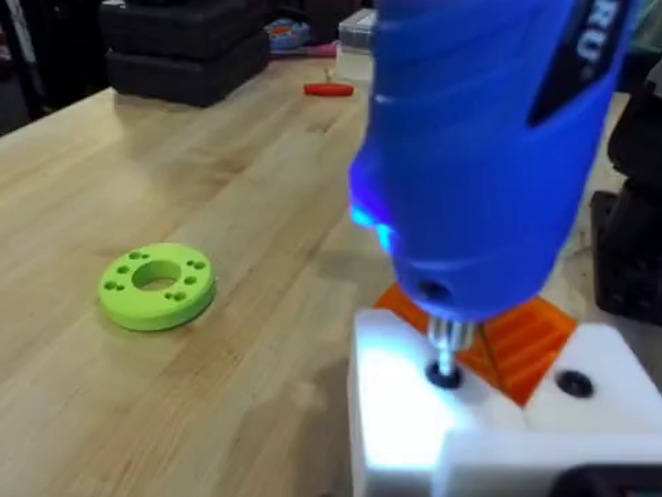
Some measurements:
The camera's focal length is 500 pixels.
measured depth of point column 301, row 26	97.9 centimetres
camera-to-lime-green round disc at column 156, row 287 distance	41.5 centimetres
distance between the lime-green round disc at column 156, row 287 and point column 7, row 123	258.0 centimetres
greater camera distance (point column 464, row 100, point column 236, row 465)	Point column 236, row 465
